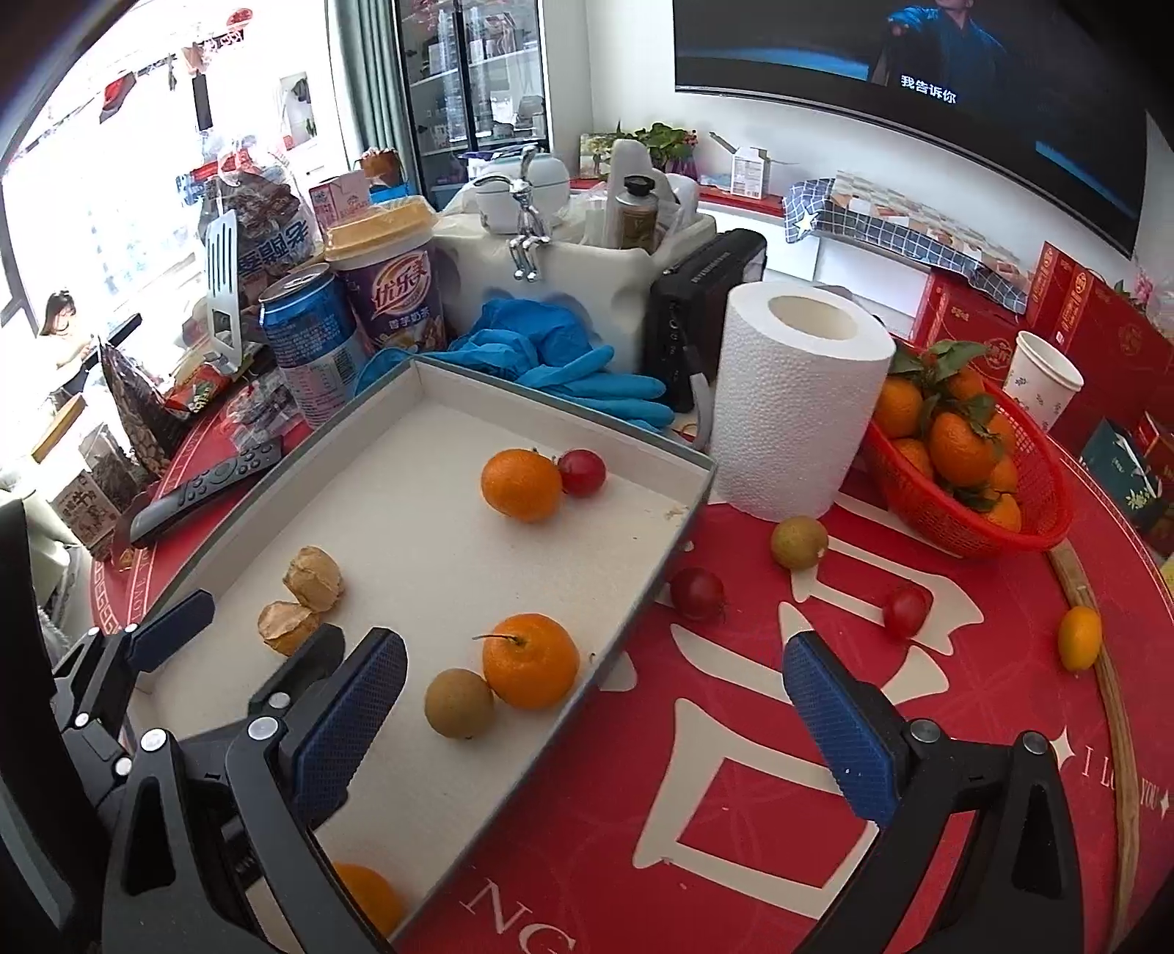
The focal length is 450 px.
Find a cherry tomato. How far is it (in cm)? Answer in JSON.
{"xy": [582, 472], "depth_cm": 21.8}
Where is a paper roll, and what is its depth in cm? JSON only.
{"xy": [795, 396], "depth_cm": 16.5}
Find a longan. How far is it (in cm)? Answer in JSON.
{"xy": [799, 541], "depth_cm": 18.5}
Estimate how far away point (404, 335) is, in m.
0.28
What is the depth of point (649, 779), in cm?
14.5
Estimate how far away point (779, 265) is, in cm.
131.2
